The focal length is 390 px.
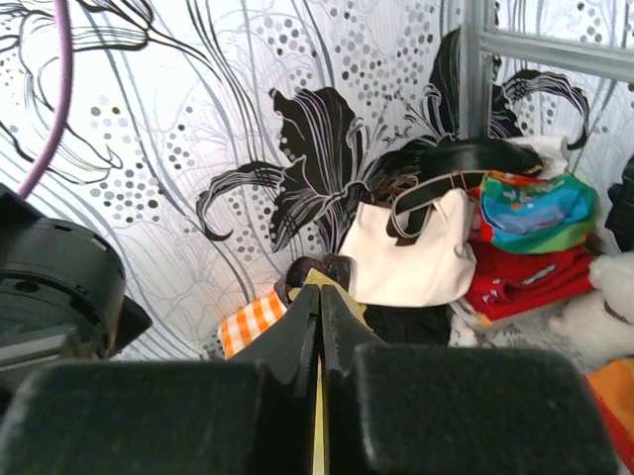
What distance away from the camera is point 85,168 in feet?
1.835

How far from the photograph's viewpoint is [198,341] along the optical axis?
85.4cm

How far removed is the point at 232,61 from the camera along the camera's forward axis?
1.873ft

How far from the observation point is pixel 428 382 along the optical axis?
0.108 feet

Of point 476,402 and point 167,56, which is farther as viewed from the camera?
point 167,56

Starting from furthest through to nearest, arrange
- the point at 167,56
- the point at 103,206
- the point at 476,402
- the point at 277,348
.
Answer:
the point at 103,206, the point at 167,56, the point at 277,348, the point at 476,402

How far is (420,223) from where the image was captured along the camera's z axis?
74.9 centimetres

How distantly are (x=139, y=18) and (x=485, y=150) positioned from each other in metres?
0.581

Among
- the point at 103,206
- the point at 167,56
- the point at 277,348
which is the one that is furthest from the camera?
the point at 103,206

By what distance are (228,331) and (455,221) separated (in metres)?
0.488

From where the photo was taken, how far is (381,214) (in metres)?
0.793

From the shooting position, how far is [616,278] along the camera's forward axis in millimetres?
544

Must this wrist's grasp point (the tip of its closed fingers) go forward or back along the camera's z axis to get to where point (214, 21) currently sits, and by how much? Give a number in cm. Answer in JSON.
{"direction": "forward", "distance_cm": 38.1}

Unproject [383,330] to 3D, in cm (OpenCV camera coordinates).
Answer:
(12.2, 16.2, 71.8)

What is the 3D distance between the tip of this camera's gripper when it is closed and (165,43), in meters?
0.515

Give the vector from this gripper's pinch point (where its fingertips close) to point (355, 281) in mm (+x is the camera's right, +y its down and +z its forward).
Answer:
(73, 59, 626)

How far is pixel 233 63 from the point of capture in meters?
0.573

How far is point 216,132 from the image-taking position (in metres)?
0.620

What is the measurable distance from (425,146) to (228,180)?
1.441ft

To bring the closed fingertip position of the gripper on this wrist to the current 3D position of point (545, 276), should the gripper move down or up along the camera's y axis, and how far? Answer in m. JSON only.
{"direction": "down", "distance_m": 0.038}

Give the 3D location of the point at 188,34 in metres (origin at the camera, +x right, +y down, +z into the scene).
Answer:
(-0.179, -0.288, 0.526)

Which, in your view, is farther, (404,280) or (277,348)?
(404,280)

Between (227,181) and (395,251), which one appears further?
(395,251)

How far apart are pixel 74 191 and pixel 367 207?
1.722 feet

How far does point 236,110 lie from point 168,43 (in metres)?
0.133

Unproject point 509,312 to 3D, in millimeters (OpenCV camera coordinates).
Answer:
(305, 110, 610)

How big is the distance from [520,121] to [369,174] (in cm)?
30.8
